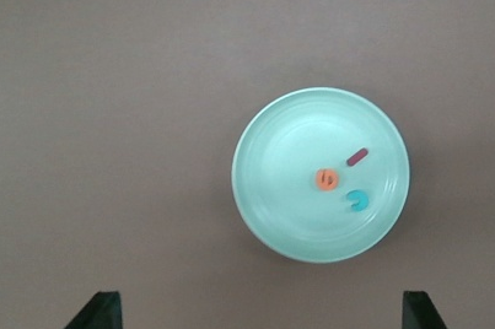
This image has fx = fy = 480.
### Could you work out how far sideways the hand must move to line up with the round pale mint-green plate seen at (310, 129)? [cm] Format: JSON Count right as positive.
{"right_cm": 2.8}

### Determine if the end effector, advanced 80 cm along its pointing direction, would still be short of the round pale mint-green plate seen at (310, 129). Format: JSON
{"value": false}

